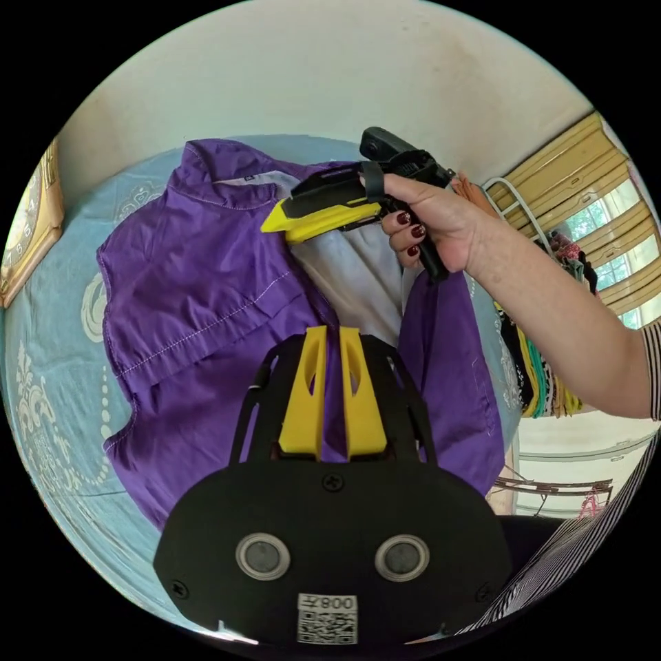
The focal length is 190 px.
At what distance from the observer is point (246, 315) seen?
178 mm

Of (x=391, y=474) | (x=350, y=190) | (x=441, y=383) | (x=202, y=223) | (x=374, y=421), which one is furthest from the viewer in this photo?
(x=441, y=383)

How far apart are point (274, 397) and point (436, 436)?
277 millimetres

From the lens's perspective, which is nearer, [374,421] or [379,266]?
[374,421]

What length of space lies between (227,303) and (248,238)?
74 millimetres

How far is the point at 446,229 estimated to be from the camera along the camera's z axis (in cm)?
13.0

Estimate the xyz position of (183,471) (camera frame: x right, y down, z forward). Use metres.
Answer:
(-0.142, 0.129, 0.123)

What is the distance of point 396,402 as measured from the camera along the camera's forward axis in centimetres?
7.6

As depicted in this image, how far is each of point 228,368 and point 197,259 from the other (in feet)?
0.396

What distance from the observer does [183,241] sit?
16.5cm

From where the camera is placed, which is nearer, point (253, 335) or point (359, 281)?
point (253, 335)

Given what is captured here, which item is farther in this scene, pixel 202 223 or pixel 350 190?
pixel 202 223

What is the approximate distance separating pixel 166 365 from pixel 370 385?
7.36 inches

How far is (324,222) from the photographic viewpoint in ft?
0.551

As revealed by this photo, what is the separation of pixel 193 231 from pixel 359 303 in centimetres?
22.5

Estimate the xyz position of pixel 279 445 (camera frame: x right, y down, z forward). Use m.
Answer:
(-0.020, 0.040, 0.063)

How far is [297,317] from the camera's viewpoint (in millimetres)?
186

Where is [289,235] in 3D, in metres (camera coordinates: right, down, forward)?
(-0.046, -0.108, 0.186)

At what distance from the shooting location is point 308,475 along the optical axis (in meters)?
0.048

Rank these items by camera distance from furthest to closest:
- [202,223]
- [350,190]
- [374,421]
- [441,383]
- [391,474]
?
[441,383]
[202,223]
[350,190]
[374,421]
[391,474]

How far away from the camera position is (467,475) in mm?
251

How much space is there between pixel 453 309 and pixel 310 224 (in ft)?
0.847

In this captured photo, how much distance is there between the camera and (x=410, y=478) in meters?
0.046
